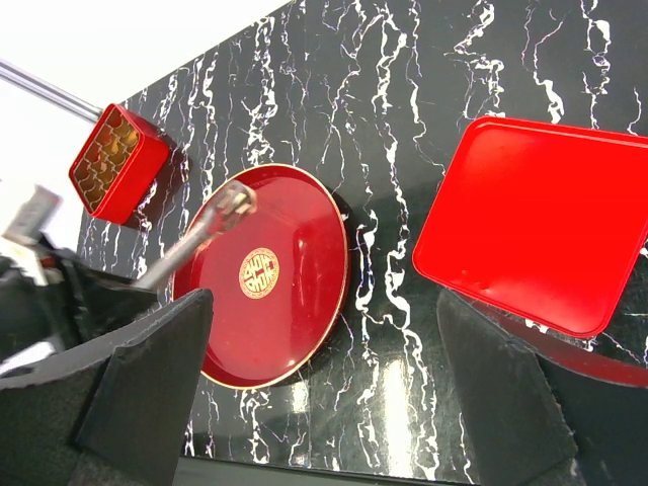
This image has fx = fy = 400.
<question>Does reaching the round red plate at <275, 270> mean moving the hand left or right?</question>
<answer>left</answer>
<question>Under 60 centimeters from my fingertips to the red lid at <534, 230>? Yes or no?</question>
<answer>yes</answer>
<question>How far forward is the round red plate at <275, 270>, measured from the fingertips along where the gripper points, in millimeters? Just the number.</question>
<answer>237</answer>
